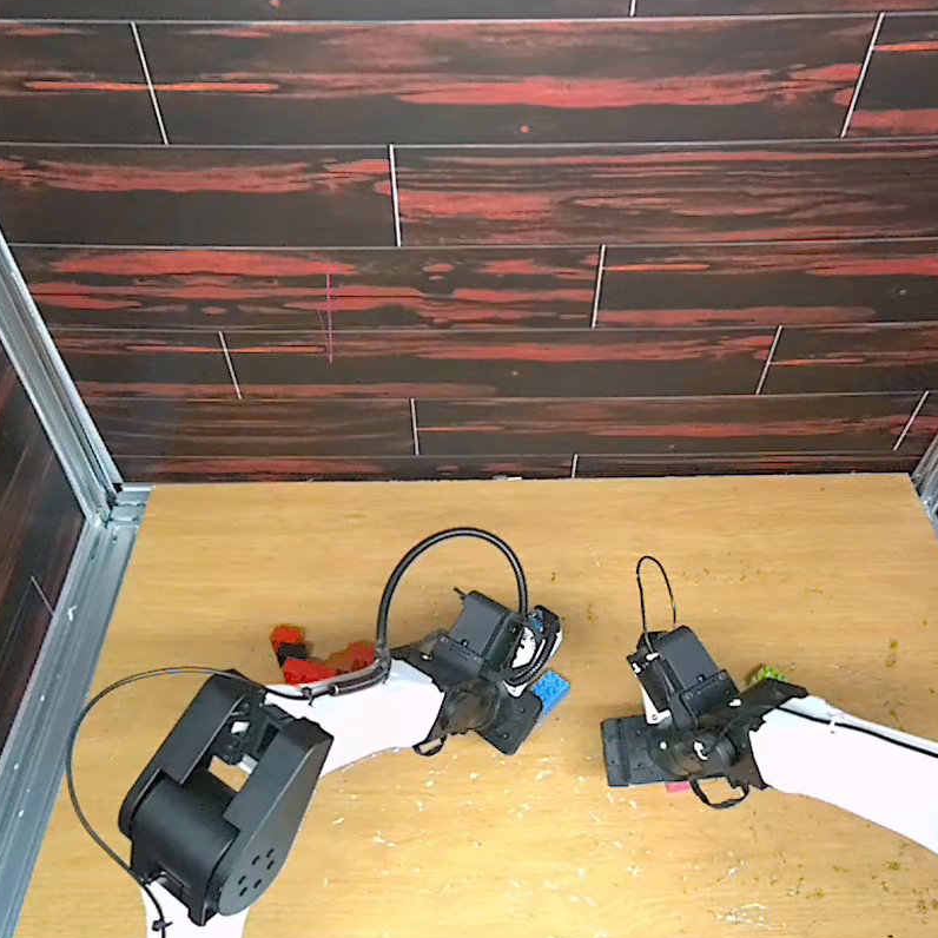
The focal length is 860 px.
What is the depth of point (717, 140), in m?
0.87
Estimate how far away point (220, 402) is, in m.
1.13
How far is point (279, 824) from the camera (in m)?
0.53
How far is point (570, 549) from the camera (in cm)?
117.8
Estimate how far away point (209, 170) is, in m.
0.89
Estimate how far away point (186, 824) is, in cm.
52.4
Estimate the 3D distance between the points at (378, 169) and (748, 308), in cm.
45.2
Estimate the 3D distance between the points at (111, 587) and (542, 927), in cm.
70.6
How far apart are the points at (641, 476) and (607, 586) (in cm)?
18.3
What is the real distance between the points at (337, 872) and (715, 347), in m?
0.75
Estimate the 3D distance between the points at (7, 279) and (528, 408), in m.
0.63
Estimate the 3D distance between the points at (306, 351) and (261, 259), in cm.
12.8
